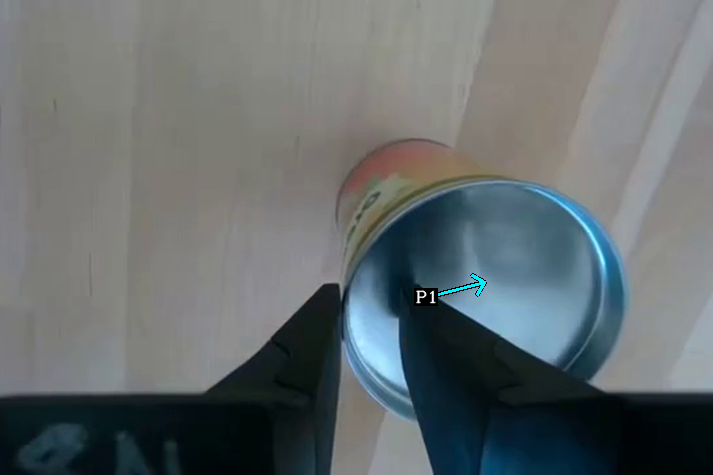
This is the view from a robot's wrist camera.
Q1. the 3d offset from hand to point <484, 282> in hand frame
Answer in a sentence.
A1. Shift 3 cm to the right, 0 cm up and 1 cm forward.

